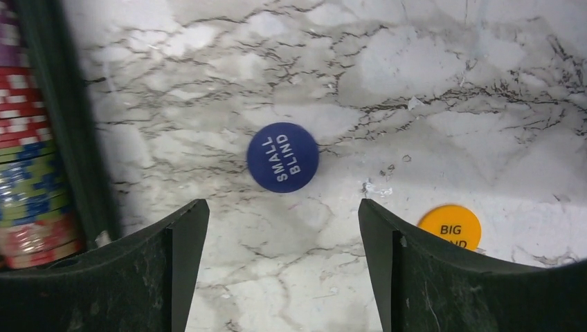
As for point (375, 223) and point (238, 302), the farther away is point (238, 302).
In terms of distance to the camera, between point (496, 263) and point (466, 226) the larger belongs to point (466, 226).
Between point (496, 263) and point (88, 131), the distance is 21 cm.
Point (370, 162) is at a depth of 21 cm.
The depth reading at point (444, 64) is 19 cm.
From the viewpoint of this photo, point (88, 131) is 18 cm away.
